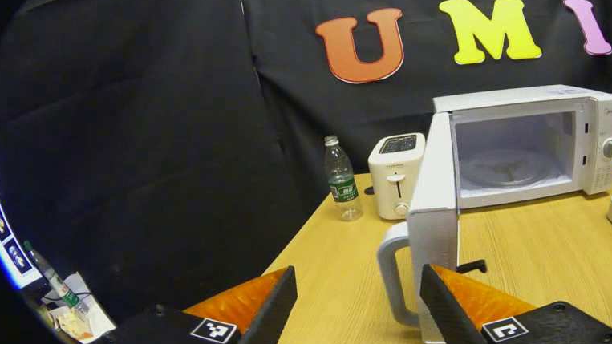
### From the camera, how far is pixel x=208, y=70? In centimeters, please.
Roughly 73.1 cm

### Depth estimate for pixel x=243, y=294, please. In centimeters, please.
Roughly 11.2 cm

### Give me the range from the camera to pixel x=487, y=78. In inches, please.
Roughly 25.3 in

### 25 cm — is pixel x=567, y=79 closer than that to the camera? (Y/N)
N

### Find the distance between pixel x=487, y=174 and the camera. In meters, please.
Roughly 0.471 m

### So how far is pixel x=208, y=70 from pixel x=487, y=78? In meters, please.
Roughly 0.929 m

